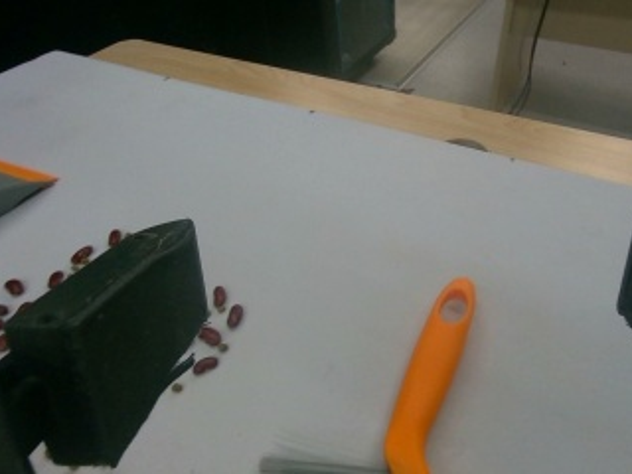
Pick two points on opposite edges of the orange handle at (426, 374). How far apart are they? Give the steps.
Actual size: about 2.3 cm
Endpoints: (408, 369), (451, 382)
Size in pixels = sqrt((451 - 408)^2 + (382 - 369)^2) = 45 px
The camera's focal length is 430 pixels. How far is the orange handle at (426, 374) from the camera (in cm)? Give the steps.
Distance from the camera = focal length * actual size / size in pixels = 430 * 2.3 / 45 = 22.0 cm
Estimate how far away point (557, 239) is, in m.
0.301
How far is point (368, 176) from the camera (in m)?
0.358
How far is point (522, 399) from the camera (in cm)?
22.4
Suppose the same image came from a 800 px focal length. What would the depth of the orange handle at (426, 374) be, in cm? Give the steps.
Distance from the camera = focal length * actual size / size in pixels = 800 * 2.3 / 45 = 40.9 cm
